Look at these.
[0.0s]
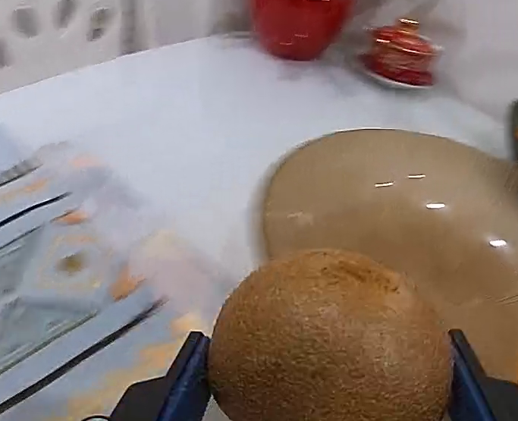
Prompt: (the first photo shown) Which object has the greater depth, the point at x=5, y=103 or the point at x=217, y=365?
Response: The point at x=5, y=103

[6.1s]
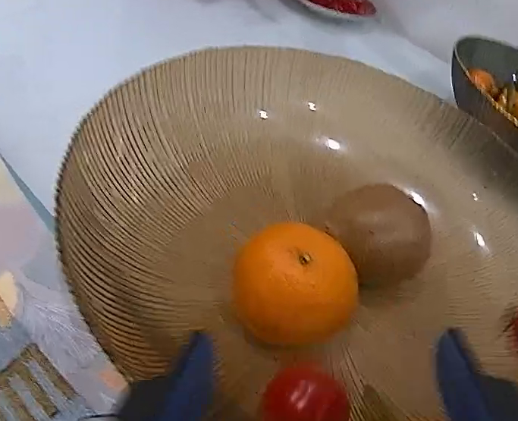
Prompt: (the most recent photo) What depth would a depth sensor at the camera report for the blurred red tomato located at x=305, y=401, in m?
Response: Around 0.16 m

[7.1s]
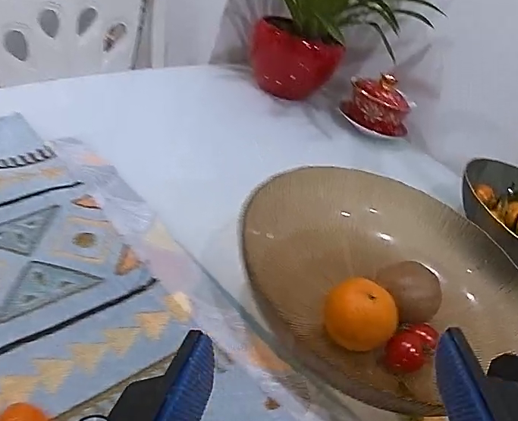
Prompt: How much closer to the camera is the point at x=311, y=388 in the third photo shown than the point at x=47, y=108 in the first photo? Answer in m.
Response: 0.18 m

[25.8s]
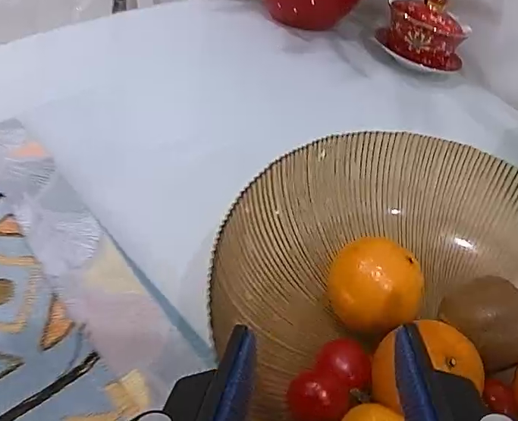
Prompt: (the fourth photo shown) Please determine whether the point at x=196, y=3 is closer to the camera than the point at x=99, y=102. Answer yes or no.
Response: No

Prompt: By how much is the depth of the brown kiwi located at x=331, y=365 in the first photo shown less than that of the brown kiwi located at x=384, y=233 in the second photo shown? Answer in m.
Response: 0.15 m

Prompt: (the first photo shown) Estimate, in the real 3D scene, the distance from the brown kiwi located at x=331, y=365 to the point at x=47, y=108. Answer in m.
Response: Around 0.50 m

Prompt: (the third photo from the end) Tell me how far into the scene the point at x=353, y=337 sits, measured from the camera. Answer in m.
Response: Around 0.23 m

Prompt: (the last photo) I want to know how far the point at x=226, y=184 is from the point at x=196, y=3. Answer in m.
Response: Around 0.37 m

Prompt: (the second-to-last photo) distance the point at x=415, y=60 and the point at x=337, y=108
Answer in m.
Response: Around 0.16 m

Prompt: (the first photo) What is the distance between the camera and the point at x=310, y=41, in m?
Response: Around 0.64 m

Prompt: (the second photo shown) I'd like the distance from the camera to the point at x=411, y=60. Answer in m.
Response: Around 0.53 m

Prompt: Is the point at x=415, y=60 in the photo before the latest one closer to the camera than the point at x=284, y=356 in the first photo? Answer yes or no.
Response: No

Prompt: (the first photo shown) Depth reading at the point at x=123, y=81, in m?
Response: Around 0.56 m

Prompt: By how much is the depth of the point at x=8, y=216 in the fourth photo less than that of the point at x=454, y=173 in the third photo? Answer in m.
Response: 0.47 m

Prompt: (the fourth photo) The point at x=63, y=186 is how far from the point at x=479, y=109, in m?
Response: Around 0.47 m

